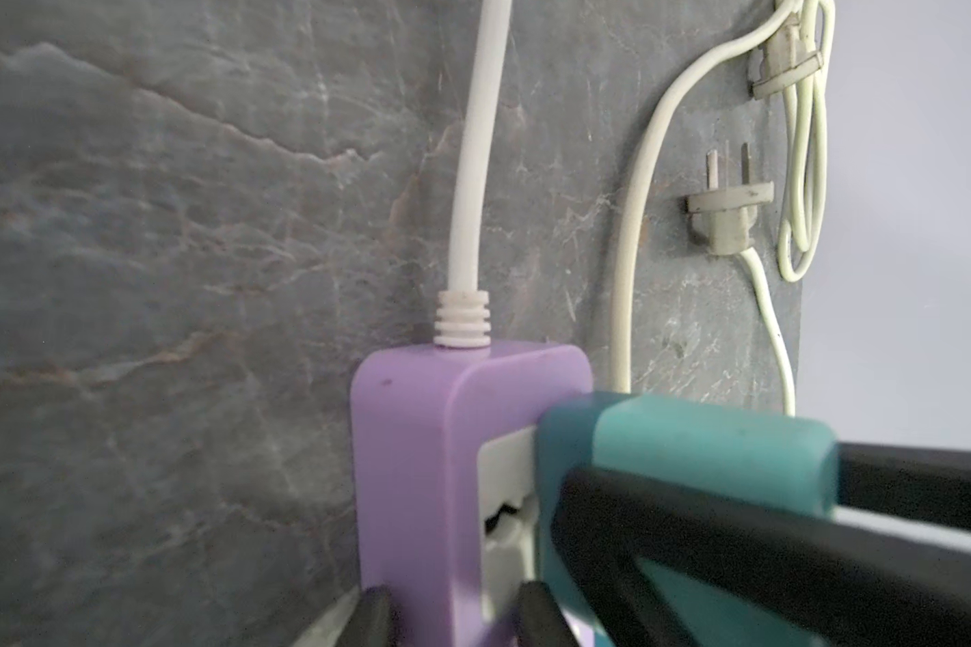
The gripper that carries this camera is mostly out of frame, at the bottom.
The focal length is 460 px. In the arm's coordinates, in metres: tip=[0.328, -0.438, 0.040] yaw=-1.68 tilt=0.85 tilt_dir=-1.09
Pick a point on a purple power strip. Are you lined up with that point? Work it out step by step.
Purple power strip: at (433, 401)
Where the gripper would land if lowered straight down: (440, 616)
Offset right in the image ≈ -0.008 m
Offset up in the image ≈ 0.042 m
Image right, in the arm's axes = (cos(yaw), sin(yaw)) = (cos(-1.68), sin(-1.68)) = (-0.109, -0.994)
Image up, in the arm's axes = (-sin(yaw), cos(yaw)) = (0.994, -0.109)
Move = offset right × image right + offset up × image up = -0.008 × (-0.109, -0.994) + 0.042 × (0.994, -0.109) = (0.043, 0.003) m
Goal = tip + move = (0.328, -0.438) + (0.043, 0.003) = (0.371, -0.435) m
Distance to move = √(0.043² + 0.003²) = 0.043 m
Lined up (within 0.02 m)? 0.043 ≥ 0.02, so no
